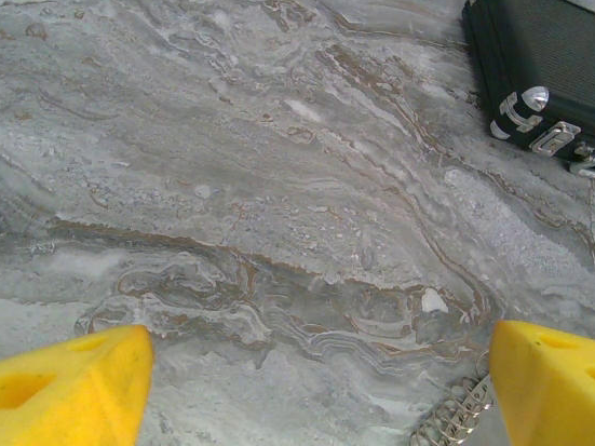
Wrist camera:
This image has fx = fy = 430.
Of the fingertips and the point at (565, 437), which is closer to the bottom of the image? the point at (565, 437)
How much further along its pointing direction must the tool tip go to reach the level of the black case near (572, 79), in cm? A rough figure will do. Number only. 33
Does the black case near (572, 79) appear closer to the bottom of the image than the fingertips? no
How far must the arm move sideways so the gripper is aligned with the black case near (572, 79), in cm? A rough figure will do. right by 24
